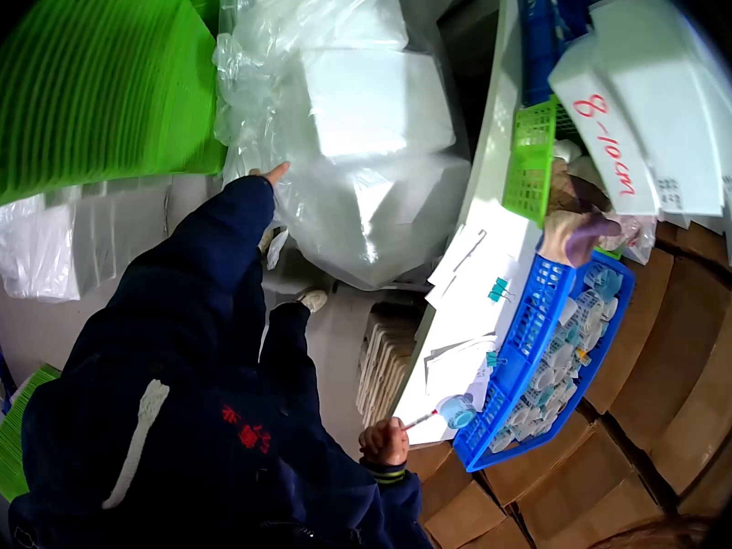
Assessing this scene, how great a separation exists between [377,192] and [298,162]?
19.4 centimetres

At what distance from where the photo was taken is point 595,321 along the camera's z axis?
20.54 inches

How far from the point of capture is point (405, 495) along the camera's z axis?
12.95 inches

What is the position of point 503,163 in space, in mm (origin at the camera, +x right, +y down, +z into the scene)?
(232, -190, 409)

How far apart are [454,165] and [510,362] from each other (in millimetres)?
436

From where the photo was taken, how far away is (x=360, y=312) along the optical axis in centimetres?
126.6

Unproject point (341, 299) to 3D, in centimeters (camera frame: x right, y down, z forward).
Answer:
(-10.5, 10.9, 120.0)

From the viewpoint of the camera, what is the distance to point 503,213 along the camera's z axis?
438mm

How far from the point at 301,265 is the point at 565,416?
1121 millimetres

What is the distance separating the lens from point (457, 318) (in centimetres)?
48.1

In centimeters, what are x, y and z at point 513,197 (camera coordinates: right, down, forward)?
(23.5, -12.6, 39.3)

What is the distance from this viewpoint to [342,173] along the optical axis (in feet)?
1.588

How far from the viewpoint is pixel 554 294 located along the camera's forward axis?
1.421 feet

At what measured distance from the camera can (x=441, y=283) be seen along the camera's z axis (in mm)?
441

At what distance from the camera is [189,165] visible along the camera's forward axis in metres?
0.485

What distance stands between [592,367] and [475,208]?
64.5cm

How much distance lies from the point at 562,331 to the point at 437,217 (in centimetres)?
39.2
